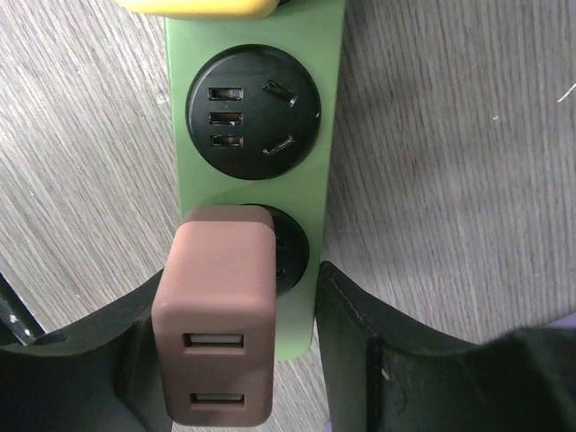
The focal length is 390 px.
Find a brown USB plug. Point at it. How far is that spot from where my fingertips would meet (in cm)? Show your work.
Where the fingertips would meet: pixel (251, 268), depth: about 14.9 cm
Brown USB plug: pixel (215, 314), depth: about 8.4 cm
Ahead = object depth - fingertip depth = 8.4 - 14.9 = -6.5 cm
Right of the fingertips: about -0.6 cm
Down from the fingertips: about 0.2 cm
Distance = sqrt(ahead^2 + right^2 + down^2) = sqrt((-6.5)^2 + (-0.6)^2 + 0.2^2) = 6.5 cm
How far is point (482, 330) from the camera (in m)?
0.17
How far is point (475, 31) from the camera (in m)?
0.12
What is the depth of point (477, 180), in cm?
13.9
